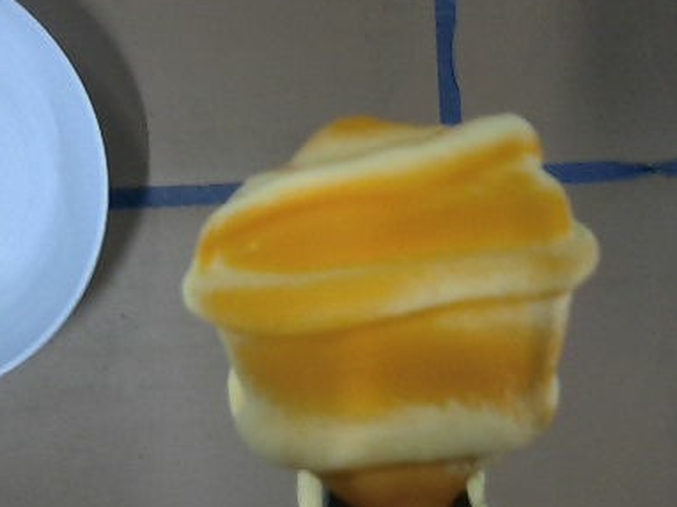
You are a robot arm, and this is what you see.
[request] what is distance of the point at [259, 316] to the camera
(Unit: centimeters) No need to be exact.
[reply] around 13 centimeters
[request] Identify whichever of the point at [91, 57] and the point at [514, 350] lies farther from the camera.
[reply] the point at [91, 57]
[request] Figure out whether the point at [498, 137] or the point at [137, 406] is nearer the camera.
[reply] the point at [498, 137]
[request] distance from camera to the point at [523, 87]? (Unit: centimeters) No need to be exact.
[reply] around 38 centimeters
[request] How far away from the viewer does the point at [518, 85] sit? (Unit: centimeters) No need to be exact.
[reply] around 38 centimeters
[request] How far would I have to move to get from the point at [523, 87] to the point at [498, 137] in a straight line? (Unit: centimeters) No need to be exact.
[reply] around 25 centimeters
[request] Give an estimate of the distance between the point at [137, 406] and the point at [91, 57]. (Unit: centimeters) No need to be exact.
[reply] around 17 centimeters
